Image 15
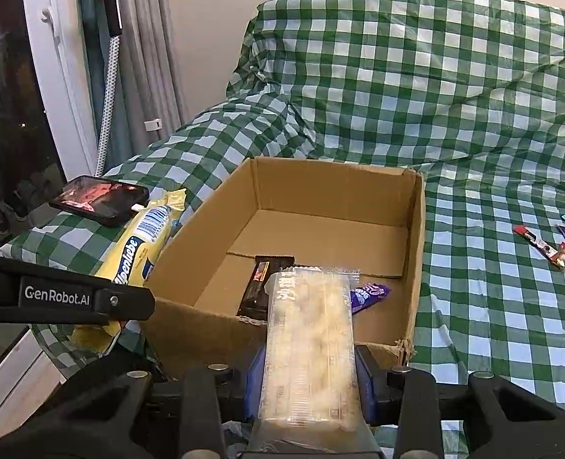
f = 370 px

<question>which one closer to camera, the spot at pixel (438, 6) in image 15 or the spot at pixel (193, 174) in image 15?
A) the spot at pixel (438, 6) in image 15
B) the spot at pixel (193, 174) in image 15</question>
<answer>B)</answer>
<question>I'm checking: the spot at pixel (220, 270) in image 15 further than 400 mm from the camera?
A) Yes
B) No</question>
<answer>A)</answer>
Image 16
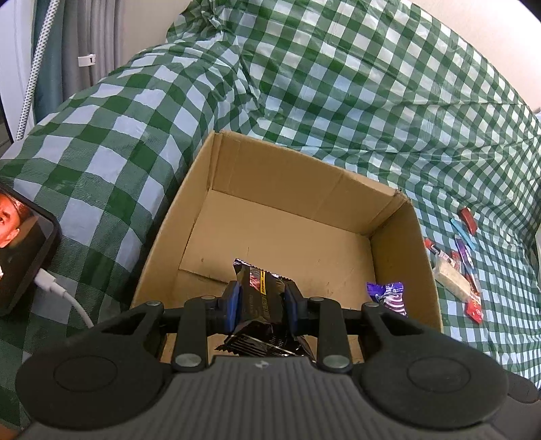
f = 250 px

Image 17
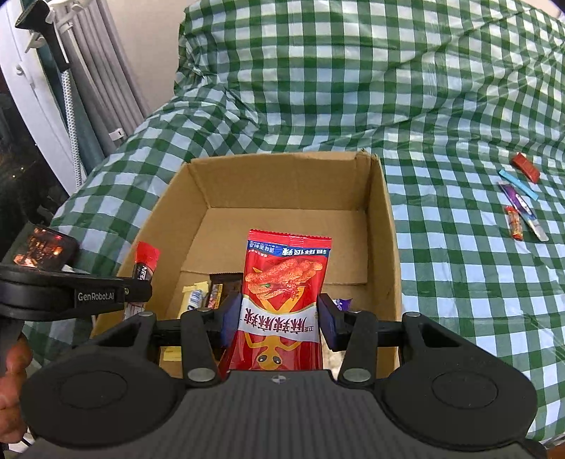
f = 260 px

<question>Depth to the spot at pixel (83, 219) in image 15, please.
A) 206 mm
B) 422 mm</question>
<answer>B)</answer>
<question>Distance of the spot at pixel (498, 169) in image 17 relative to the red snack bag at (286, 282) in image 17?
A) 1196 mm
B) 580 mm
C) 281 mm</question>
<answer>B)</answer>
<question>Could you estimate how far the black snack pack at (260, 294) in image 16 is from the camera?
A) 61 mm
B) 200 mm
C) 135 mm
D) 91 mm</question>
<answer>C)</answer>
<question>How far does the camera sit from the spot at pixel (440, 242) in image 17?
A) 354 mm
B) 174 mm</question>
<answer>A)</answer>
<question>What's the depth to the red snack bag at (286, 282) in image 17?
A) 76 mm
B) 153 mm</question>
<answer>B)</answer>
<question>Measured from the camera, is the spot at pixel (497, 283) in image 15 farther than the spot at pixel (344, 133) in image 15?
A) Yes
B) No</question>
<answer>B)</answer>
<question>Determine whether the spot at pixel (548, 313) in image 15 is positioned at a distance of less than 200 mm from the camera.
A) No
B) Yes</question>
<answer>A)</answer>
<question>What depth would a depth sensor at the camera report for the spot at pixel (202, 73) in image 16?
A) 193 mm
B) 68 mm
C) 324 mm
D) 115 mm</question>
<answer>C)</answer>
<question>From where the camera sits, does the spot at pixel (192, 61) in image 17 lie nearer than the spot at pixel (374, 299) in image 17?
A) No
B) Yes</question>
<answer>A)</answer>
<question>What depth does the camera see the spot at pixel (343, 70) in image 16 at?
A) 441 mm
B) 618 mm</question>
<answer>A)</answer>
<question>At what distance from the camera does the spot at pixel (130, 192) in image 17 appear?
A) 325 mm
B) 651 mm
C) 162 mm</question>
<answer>A)</answer>
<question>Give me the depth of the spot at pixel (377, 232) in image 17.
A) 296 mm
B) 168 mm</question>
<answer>A)</answer>
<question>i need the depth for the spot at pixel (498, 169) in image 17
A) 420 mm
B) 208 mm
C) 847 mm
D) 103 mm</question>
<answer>A)</answer>
